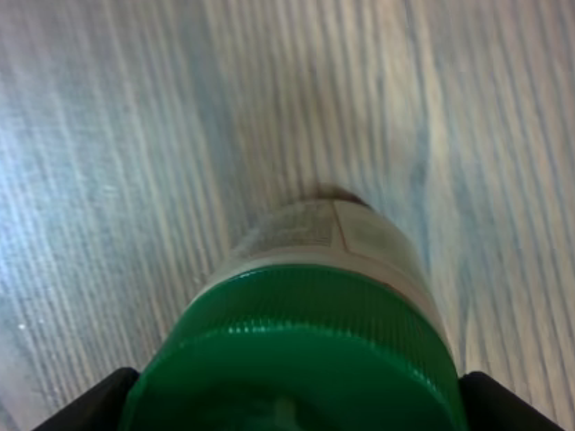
Operator question: how far should I jog the arm left/right and up/down to center on the green cap in m? Roughly is fine.

0.00m left and 0.03m up

Please tell me the depth of the green cap as seen from the camera. Answer in m. Roughly is fine.

0.07m

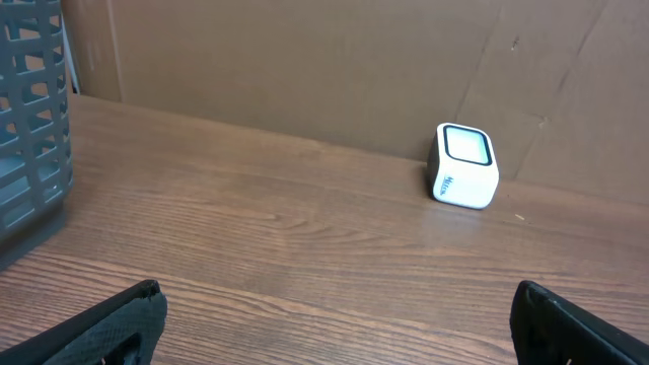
Please tell me the depth of the grey basket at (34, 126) as seen from the camera. Answer in m. Roughly is fine.

0.26m

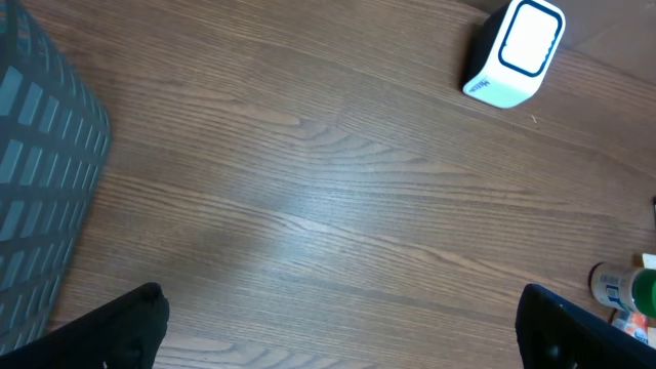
Please tell me the depth of the grey basket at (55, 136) as seen from the camera. Answer in m. Roughly is fine.

0.24m

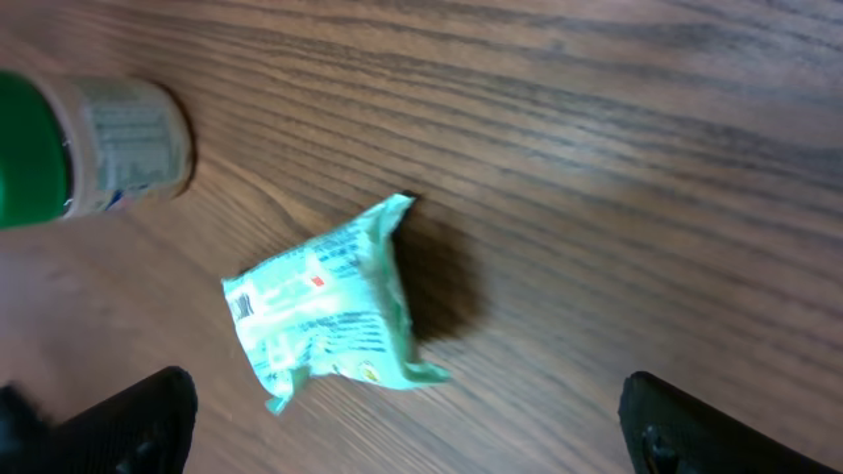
Please tell me the depth of the bottle as seen from the camera. Answer in m. Roughly is fine.

0.19m

